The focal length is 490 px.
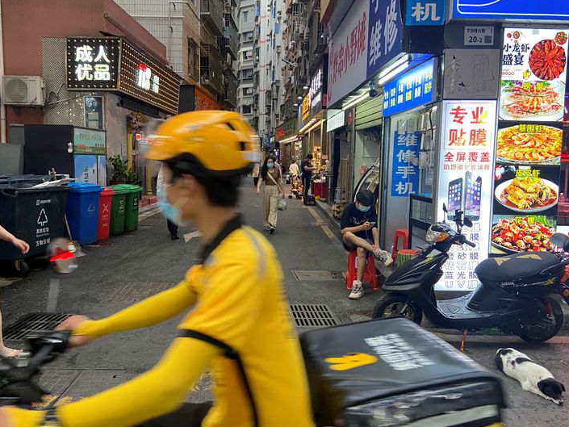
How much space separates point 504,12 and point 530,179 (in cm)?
202

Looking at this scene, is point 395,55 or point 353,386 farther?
point 395,55

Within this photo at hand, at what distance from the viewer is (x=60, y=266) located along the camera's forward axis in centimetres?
190

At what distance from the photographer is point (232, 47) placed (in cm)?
5564

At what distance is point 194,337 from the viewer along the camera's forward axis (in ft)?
3.99

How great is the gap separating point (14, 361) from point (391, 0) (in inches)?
281

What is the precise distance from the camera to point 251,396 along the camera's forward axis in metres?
1.34

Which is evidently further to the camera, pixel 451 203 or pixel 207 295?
pixel 451 203

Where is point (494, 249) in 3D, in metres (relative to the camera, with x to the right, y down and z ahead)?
(2.65, 0.46, 6.25)

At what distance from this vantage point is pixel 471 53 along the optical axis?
19.3ft

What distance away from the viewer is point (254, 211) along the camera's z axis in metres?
16.5

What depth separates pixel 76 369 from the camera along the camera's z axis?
13.9 feet

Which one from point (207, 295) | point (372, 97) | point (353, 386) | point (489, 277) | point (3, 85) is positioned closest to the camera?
point (207, 295)

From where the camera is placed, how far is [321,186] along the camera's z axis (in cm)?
1899

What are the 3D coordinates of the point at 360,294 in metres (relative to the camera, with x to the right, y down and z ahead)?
(1.02, 1.09, 6.61)

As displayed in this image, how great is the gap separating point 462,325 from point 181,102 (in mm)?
24776

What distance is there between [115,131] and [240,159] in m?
15.8

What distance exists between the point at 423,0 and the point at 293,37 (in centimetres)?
3257

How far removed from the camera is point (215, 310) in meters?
1.23

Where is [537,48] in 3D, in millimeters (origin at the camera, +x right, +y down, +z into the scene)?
(3045, -1997, 5982)

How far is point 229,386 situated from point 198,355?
0.24 m

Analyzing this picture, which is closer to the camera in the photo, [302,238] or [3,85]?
[302,238]

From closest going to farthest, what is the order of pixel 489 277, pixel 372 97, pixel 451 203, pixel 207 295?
pixel 207 295, pixel 489 277, pixel 451 203, pixel 372 97
